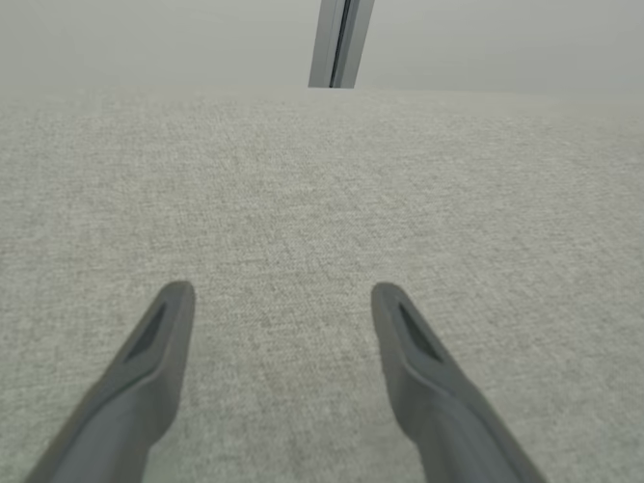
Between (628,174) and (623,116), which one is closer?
(628,174)

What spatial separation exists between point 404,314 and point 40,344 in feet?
0.301

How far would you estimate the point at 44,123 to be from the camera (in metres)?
0.212

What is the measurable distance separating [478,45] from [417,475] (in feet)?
2.134

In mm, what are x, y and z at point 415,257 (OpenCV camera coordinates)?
(32, 6, 165)

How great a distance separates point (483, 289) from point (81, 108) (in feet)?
0.664

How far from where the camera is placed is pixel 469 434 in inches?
2.65

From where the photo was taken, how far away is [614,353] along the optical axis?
0.145 meters

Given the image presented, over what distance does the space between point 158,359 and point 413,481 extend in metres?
0.064

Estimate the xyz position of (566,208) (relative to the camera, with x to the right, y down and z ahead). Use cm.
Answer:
(10.5, -1.4, 20.8)

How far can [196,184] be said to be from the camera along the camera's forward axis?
18.4cm

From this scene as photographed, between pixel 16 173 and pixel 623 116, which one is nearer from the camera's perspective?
pixel 16 173

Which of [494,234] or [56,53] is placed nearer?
[494,234]

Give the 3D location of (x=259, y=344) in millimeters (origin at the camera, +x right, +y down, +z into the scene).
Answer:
(-17, 28, 126)

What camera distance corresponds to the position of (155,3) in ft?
1.644

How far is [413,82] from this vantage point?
0.652 metres

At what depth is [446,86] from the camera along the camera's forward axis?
2.198 ft

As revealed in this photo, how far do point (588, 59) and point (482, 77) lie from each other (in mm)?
168

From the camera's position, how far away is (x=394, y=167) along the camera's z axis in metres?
0.216

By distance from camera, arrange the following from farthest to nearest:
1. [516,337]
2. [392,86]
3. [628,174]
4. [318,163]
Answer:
[392,86] → [628,174] → [318,163] → [516,337]

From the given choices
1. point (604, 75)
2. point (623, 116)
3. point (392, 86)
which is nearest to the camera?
point (623, 116)

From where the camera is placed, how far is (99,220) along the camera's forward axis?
15.8 cm

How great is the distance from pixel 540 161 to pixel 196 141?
0.168 metres
